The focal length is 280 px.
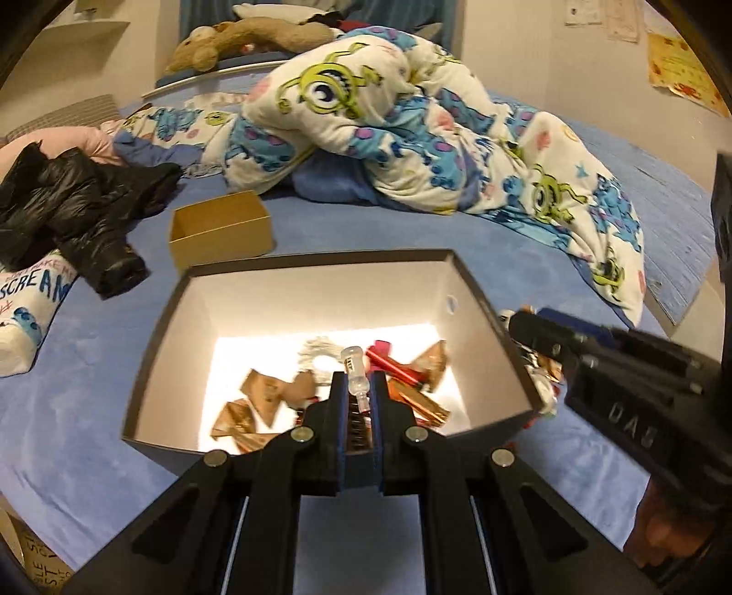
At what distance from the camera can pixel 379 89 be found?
484 mm

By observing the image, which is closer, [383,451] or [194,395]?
[383,451]

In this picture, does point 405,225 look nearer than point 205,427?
No

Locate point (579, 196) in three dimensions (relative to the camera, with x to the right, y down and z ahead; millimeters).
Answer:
(616, -310, 559)

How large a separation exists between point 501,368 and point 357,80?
1.980 feet

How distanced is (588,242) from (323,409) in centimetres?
74.0

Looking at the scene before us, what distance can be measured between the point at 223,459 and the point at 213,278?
0.267 m

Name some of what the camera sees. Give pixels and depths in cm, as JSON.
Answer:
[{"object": "open box", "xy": [481, 301], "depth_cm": 25.3}]

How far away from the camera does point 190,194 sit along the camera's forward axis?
0.786 m

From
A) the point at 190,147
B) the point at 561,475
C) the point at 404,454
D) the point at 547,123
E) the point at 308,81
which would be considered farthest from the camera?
the point at 190,147

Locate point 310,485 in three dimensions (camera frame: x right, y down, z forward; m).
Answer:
(-0.013, 0.048, 0.064)

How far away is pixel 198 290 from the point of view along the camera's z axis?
0.293m

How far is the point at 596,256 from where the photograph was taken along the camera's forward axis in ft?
1.577

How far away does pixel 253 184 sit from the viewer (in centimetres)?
67.0

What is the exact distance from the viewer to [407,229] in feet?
1.984

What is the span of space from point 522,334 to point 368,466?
131mm

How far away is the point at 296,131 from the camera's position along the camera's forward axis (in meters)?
0.553

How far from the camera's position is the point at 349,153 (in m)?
0.563
